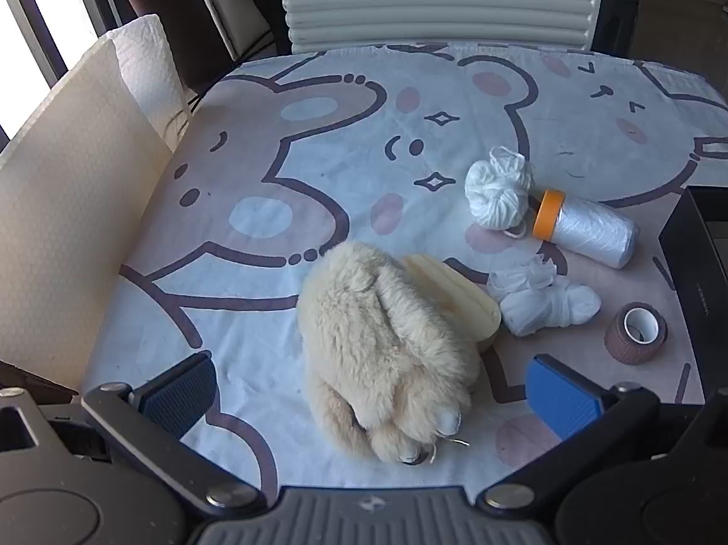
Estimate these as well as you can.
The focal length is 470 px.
Perspective aside, which is larger in reality, the white yarn ball or the fluffy toy?
A) the white yarn ball
B) the fluffy toy

B) the fluffy toy

Which side of the image would the brown tape roll move toward on its way to the fluffy toy, the left or the right?
A) right
B) left

B) left

Direction check: does moving the white yarn ball to the brown tape roll mean going left or right in the image?
A) left
B) right

B) right

